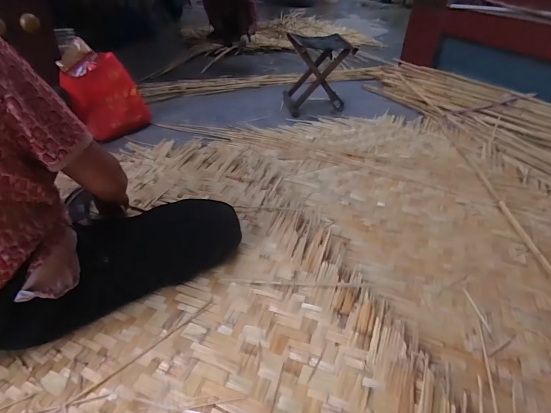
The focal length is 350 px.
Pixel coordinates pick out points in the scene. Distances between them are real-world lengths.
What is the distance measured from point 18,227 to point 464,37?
2196 mm

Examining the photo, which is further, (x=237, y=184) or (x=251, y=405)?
(x=237, y=184)

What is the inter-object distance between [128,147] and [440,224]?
3.618 ft

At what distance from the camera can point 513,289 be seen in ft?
2.843

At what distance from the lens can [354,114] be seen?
175.1 centimetres

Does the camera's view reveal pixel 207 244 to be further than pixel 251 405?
Yes

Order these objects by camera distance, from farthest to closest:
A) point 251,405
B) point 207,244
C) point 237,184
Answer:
point 237,184 > point 207,244 > point 251,405

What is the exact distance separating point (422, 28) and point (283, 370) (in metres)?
2.155

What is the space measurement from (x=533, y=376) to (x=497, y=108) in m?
1.349

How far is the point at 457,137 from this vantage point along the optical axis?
151.5 centimetres

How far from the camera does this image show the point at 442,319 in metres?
0.780

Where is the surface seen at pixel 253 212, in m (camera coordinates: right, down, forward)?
(-0.064, 0.017, 1.028)

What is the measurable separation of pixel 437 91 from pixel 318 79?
680 millimetres

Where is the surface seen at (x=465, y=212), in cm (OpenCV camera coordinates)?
(60.4, 2.0, 112.6)

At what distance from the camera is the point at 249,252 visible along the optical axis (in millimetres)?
909

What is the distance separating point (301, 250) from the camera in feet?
2.951

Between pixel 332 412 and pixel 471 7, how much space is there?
2045 mm

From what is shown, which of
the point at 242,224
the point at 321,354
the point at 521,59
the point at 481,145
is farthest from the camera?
the point at 521,59

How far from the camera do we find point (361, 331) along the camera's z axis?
71.0cm

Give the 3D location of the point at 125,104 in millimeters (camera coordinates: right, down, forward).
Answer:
(-617, -418, 1457)

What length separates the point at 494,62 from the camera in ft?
6.124

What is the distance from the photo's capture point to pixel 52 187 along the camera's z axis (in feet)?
2.141

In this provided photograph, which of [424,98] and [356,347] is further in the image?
[424,98]
